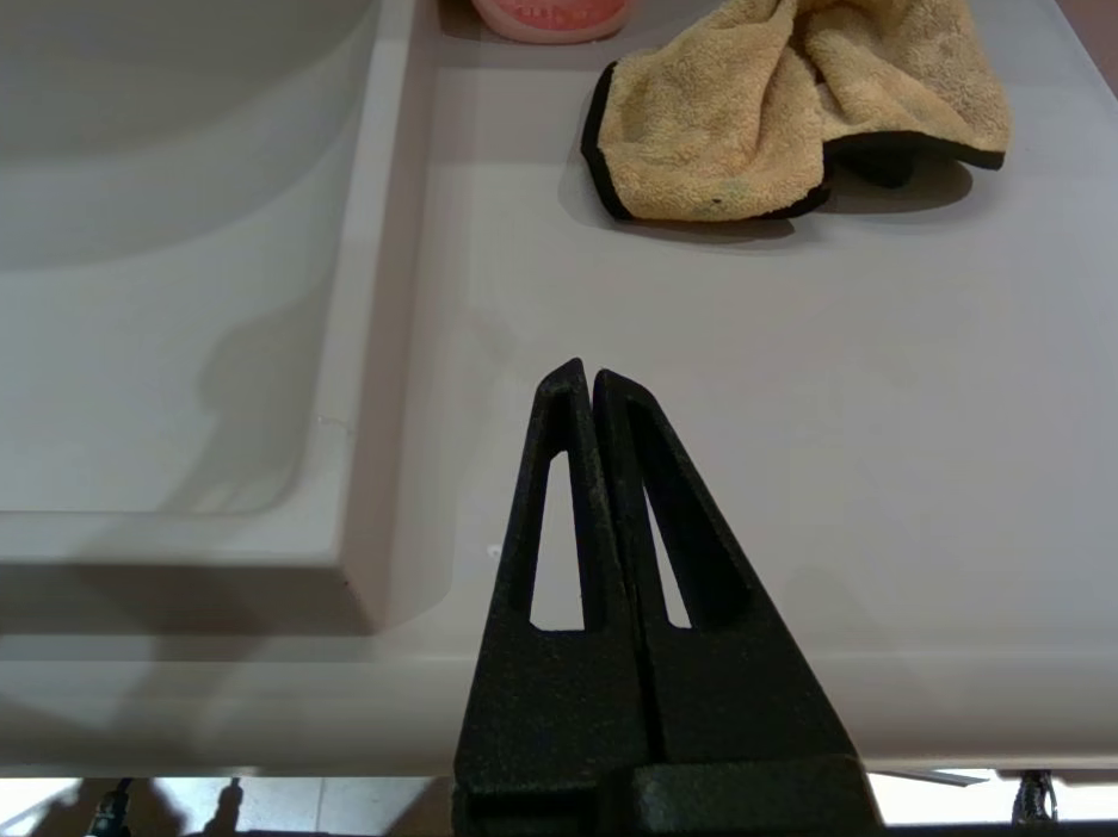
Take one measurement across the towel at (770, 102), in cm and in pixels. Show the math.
Actual span ~ 18.2 cm
Opposite edges: (581, 148), (982, 52)
Span in the image = sqrt((982 - 581)**2 + (148 - 52)**2) = 412 px
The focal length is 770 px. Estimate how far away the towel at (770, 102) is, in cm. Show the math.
Distance = focal length * actual span / span in the image = 770 * 18.2 / 412 = 34.0 cm
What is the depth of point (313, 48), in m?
0.399
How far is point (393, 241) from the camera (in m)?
0.295
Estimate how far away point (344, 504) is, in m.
0.227
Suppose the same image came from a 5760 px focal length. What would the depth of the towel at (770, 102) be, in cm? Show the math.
Distance = focal length * actual span / span in the image = 5760 * 18.2 / 412 = 254.4 cm
